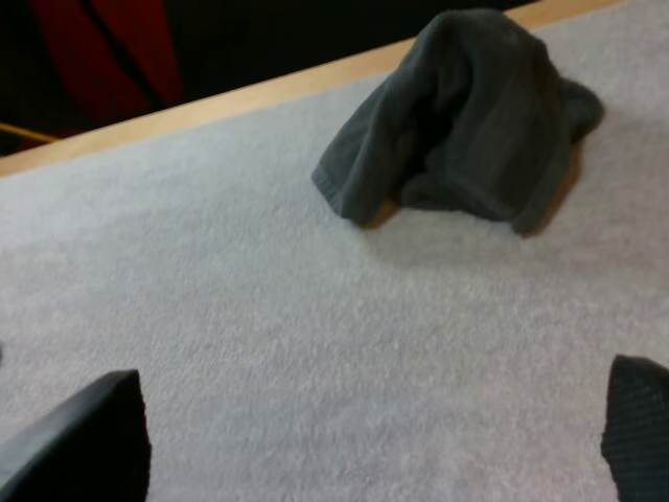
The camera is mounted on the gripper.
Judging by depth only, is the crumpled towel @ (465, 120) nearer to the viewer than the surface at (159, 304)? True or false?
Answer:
True.
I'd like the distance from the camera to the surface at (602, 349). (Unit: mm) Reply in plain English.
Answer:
Close to 357 millimeters.
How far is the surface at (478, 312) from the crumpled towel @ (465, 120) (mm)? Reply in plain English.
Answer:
About 144 millimeters.
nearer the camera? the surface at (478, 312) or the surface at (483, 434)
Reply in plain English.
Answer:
The surface at (483, 434) is nearer the lens.
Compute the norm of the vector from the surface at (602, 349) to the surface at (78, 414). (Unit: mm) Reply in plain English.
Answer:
Around 328 millimeters.
